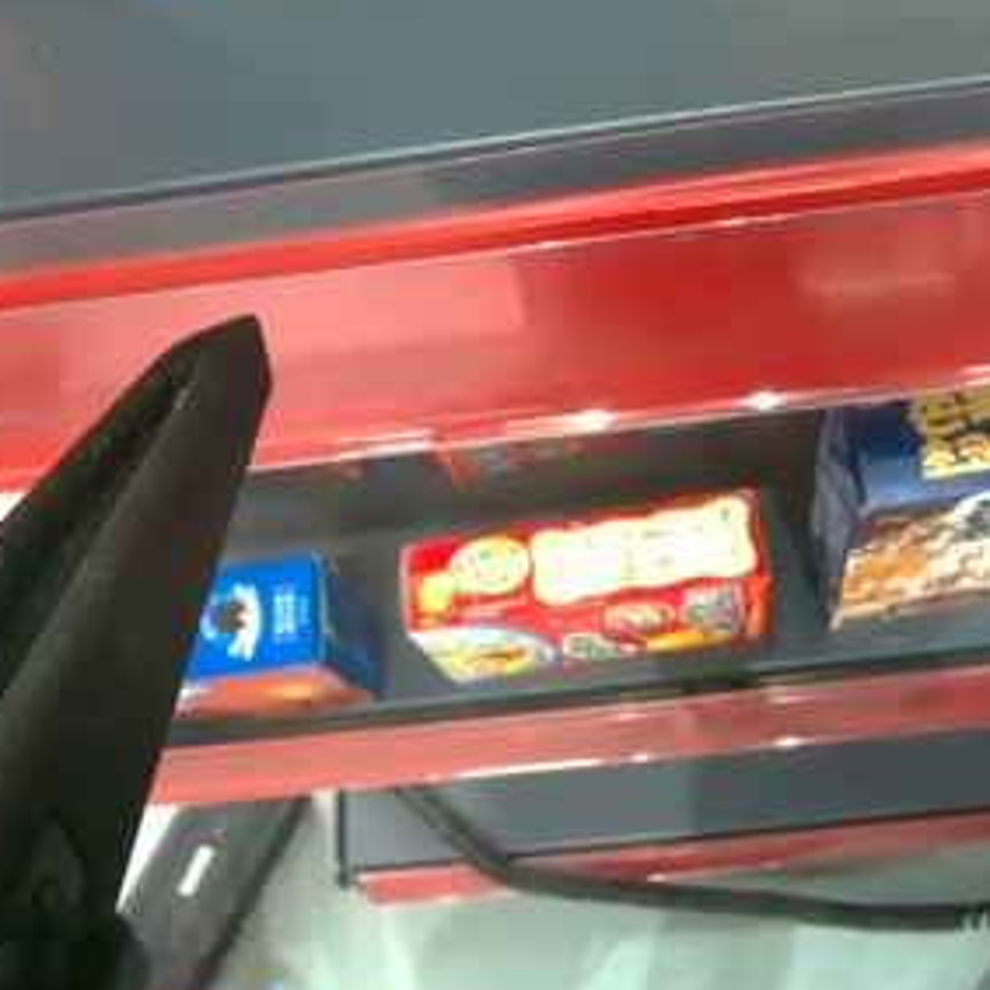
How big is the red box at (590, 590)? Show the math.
Actual size ≈ 14.5 cm
Endpoints: (405, 621), (768, 561)
Size in pixels = √((768 - 405)² + (621 - 561)²) = 368 px
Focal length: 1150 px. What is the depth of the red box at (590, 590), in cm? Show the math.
Depth = focal length · actual size / size in pixels = 1150 · 14.5 / 368 = 45.3 cm
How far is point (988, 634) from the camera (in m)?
0.51
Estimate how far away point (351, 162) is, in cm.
15.8
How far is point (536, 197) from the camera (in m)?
0.16
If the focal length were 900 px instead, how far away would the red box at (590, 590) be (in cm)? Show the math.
Depth = focal length · actual size / size in pixels = 900 · 14.5 / 368 = 35.5 cm
